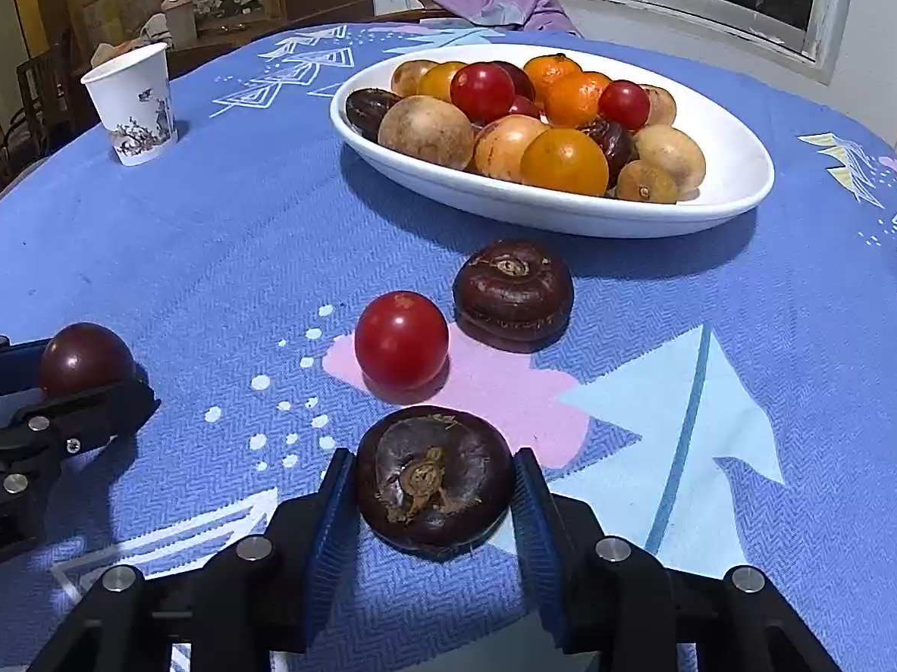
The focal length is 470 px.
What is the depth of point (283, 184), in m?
0.24
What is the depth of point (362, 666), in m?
0.10
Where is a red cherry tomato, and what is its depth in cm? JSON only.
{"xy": [401, 340], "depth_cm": 13.4}
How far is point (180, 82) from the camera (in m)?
0.42
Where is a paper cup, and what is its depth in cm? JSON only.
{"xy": [136, 104], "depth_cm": 25.5}
